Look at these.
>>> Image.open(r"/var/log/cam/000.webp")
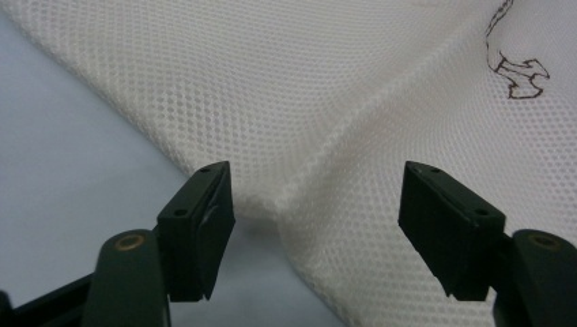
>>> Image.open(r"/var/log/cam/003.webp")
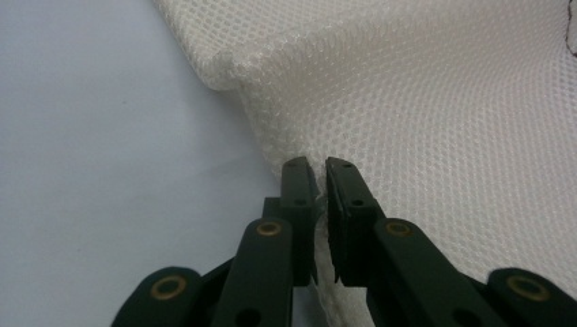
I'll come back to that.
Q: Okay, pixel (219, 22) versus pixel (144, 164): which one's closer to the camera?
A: Pixel (144, 164).
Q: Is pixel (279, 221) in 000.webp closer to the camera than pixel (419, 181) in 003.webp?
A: Yes.
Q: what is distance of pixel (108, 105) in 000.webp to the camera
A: 6 inches.
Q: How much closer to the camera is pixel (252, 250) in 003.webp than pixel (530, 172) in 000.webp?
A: 4 inches.
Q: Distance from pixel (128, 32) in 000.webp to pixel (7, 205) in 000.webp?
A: 4 inches.
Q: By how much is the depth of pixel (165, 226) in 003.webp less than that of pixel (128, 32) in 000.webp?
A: 2 inches.
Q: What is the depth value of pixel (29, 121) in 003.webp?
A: 5 inches.
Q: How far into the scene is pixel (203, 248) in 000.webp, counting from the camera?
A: 3 inches.
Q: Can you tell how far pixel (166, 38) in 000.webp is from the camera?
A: 6 inches.
